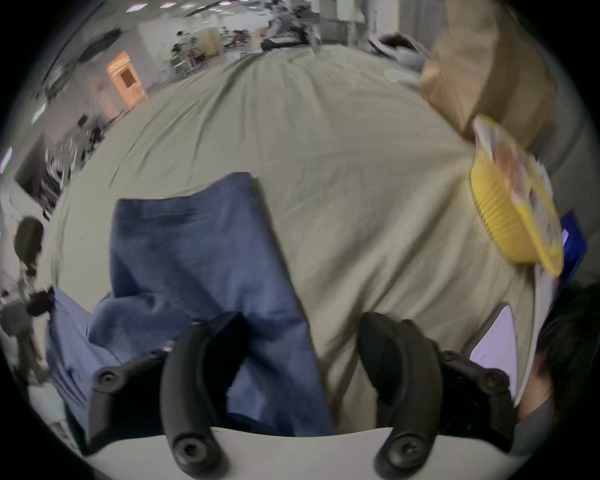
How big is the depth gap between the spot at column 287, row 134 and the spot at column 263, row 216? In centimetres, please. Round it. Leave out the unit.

3

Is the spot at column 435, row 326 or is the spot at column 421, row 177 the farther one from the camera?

spot at column 421, row 177

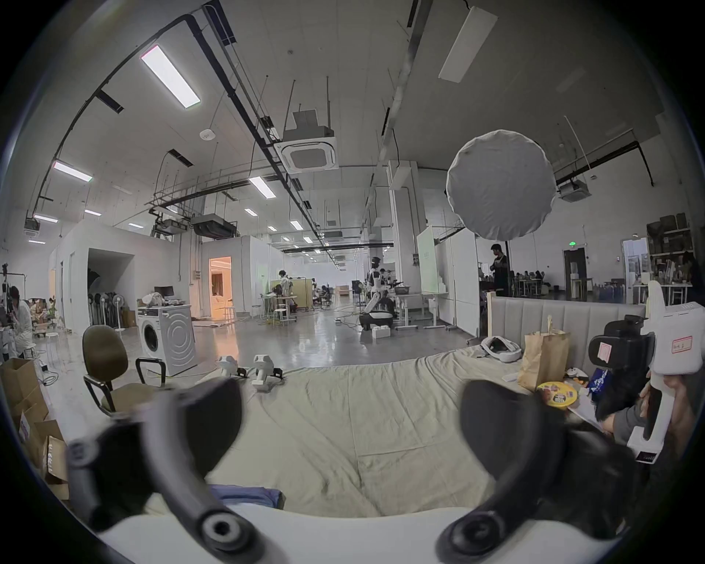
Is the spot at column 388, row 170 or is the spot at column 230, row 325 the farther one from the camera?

spot at column 388, row 170

